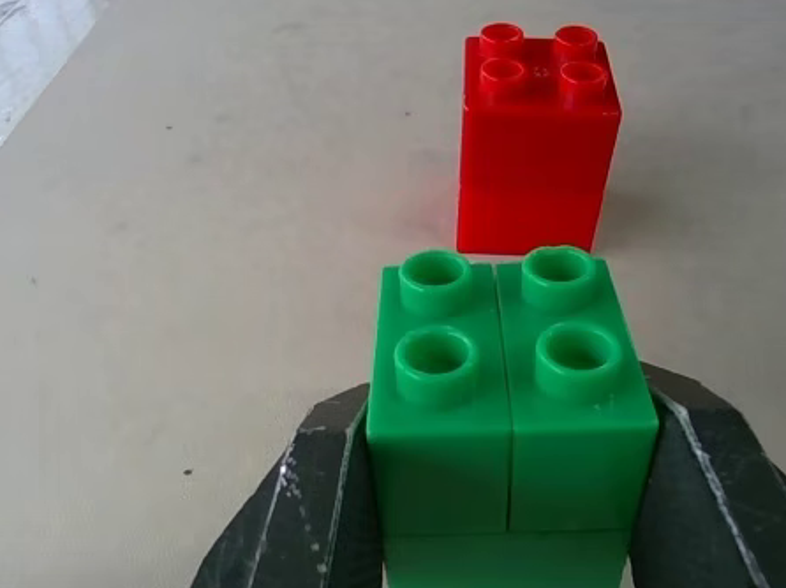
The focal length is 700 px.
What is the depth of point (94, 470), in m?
0.12
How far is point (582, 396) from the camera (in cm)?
7.9
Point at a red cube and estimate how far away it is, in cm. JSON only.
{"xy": [541, 139], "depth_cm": 14.2}
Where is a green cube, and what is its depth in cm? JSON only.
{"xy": [501, 449], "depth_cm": 7.9}
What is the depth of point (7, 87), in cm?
20.5
